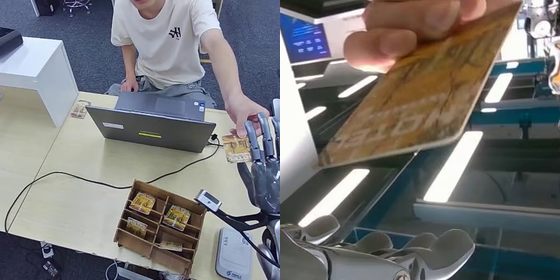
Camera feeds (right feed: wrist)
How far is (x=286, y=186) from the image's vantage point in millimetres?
3559

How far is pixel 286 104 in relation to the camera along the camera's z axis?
11.674 ft

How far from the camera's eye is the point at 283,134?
3522 mm

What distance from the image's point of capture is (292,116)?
11.973ft

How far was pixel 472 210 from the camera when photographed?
246.4 cm

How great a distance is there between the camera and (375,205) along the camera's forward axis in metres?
2.82

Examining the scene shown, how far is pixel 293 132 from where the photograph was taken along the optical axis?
3.67 metres
